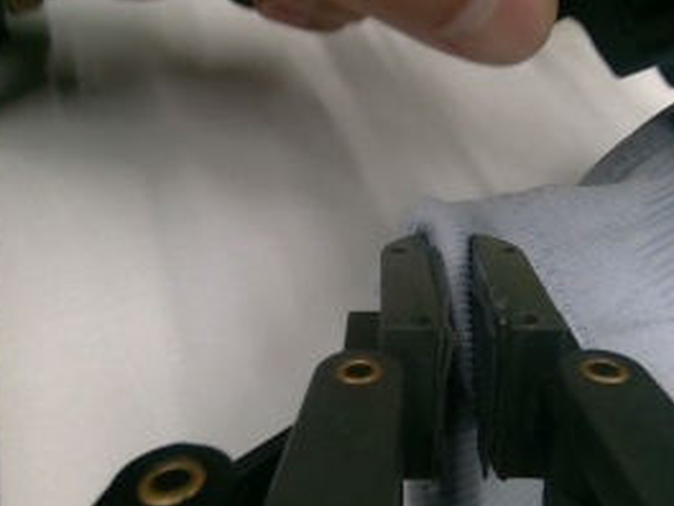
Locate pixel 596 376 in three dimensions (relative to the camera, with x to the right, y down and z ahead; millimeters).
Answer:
(31, 15, 63)

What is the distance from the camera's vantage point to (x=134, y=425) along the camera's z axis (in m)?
0.119

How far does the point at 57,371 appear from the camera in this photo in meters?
0.125

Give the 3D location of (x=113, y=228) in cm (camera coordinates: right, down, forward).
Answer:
(-5.5, -0.6, 14.5)

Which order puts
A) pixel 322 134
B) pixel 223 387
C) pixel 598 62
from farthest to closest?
pixel 598 62 > pixel 322 134 > pixel 223 387

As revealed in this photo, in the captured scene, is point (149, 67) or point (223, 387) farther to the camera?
point (149, 67)

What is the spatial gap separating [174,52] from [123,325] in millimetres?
95

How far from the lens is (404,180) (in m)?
0.159

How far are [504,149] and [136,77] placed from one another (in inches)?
4.49

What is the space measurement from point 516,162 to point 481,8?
9.3 cm

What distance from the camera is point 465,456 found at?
8.4 cm

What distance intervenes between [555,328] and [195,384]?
3.20 inches

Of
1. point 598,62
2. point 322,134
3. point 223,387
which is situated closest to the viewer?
point 223,387

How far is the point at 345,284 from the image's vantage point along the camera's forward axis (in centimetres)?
13.9

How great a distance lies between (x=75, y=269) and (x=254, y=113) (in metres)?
0.066

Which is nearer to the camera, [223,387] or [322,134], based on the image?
[223,387]

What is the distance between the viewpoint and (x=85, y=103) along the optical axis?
16.7cm

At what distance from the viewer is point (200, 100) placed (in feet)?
0.561

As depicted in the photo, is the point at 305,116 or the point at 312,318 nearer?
the point at 312,318

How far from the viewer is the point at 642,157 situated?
0.464 feet

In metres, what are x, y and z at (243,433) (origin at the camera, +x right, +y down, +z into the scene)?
(-0.019, 0.037, 0.119)

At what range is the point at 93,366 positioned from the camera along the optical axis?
12.5cm

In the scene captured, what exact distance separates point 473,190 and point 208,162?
75mm
